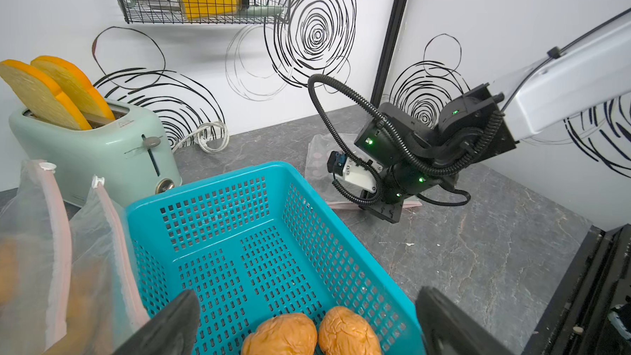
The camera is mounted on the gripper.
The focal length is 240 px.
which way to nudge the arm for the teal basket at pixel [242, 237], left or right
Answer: left
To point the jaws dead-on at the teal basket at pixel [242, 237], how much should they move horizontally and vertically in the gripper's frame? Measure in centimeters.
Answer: left 11.2 centimeters, down 20.4 centimeters
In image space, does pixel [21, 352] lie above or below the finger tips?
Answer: below
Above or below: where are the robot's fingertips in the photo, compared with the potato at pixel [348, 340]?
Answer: above
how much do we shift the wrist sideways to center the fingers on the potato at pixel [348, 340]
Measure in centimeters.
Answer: right 4.7 centimeters
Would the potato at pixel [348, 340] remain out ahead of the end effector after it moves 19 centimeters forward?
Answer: no
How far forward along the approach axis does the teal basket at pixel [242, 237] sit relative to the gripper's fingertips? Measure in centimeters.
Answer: 26.4 centimeters
